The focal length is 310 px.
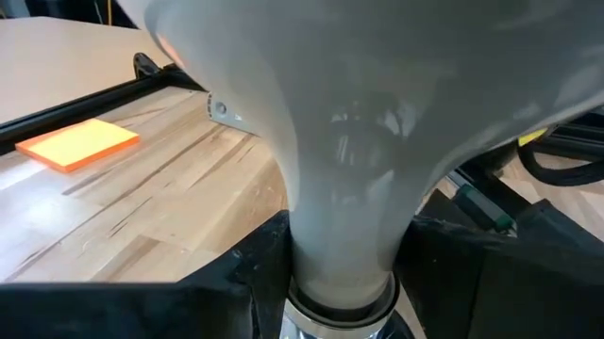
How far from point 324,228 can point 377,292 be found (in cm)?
3.0

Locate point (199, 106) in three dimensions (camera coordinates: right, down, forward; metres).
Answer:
(-0.120, -0.075, 0.348)

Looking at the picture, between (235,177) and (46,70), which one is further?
(46,70)

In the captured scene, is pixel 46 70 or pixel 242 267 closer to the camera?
pixel 242 267

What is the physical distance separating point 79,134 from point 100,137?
2.1 cm

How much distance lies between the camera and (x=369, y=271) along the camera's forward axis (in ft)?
0.275

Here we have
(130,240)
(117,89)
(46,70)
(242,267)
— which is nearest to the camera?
(242,267)

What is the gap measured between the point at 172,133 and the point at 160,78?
149 mm

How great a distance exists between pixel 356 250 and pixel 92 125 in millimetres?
311

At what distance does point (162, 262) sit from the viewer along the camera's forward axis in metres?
0.175

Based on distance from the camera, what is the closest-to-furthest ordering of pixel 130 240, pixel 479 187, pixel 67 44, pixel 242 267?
pixel 242 267 < pixel 479 187 < pixel 130 240 < pixel 67 44

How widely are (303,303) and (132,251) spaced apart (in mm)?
132

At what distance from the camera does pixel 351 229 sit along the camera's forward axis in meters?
0.075

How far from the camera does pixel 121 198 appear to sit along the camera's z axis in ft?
0.705

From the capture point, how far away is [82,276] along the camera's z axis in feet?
0.534

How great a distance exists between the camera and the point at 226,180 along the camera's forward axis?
0.241 metres

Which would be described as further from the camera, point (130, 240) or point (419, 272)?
point (130, 240)

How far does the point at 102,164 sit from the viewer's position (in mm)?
245

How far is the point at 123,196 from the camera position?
217 millimetres

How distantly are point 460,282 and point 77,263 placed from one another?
0.635ft

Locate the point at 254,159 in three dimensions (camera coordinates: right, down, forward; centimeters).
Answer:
(-4.4, -1.1, 26.8)

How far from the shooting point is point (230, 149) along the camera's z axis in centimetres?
28.0

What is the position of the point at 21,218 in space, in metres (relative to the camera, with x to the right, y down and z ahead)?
(-0.180, 0.030, 0.193)
